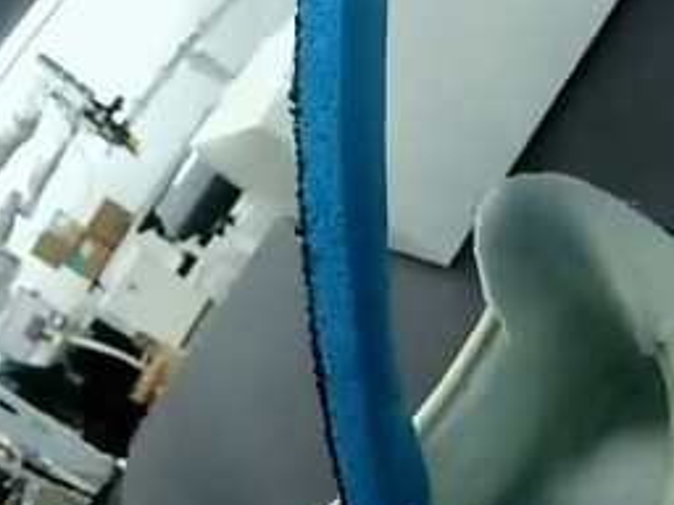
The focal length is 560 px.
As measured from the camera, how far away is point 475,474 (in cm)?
12.8

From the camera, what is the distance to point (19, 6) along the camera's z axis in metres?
3.72

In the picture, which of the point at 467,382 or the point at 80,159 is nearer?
the point at 467,382

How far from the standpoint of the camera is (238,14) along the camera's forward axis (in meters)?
3.96

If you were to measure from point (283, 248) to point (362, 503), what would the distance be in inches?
20.66

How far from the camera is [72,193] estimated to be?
383.7 cm

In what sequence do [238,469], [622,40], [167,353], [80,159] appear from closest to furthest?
[622,40]
[238,469]
[167,353]
[80,159]

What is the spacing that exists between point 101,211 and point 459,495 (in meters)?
4.22

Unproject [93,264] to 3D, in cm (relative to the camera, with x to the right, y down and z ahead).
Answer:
(-185.2, 5.1, 396.4)

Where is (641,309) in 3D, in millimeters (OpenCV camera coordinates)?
(59, 10, 98)

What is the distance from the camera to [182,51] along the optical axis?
147.84 inches

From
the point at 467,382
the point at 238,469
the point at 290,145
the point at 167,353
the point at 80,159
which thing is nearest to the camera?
the point at 467,382

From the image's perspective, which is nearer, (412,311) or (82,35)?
(412,311)

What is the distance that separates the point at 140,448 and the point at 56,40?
4291 millimetres

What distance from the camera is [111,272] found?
4011 mm

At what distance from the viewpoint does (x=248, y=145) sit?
34.7 centimetres

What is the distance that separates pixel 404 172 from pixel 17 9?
4.76m

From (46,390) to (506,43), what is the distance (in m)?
4.30

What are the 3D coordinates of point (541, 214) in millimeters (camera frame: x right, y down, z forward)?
(40, -8, 104)

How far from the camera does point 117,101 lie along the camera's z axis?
148.1 cm

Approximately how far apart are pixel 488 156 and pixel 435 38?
7.8 cm

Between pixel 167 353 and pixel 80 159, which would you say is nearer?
pixel 167 353

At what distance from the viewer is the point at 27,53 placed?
3.81 meters
